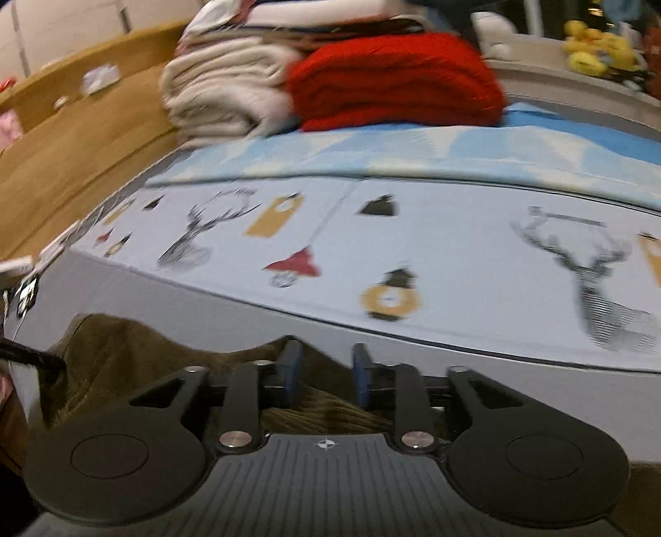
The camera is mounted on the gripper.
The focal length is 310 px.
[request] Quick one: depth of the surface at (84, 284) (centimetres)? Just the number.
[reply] 54.5
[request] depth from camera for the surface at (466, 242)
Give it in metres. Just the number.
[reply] 0.372
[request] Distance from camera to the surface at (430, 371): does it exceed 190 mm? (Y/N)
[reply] Y
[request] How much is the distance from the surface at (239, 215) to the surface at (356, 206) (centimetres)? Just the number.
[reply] 22.3
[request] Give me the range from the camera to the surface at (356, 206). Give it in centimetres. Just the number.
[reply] 49.3
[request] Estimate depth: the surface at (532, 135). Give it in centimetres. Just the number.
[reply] 54.6
